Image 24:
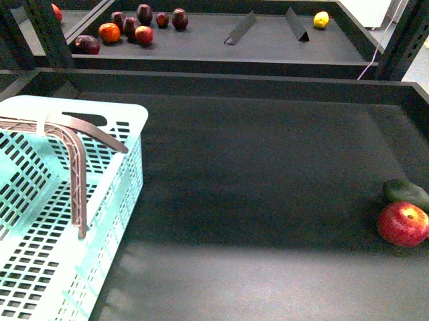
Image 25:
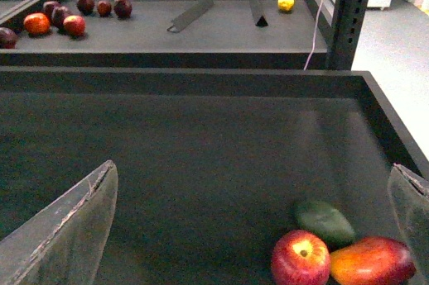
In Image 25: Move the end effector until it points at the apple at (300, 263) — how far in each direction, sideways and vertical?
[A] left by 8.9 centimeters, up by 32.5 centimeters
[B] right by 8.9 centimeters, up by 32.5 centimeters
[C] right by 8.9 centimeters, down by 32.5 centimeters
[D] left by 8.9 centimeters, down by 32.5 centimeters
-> [C]
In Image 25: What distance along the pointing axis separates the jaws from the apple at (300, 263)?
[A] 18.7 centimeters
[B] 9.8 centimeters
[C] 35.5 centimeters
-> [A]
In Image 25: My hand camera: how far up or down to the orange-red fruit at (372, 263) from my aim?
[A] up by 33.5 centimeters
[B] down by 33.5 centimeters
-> [B]
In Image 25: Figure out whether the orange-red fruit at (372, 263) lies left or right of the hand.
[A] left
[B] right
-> [B]
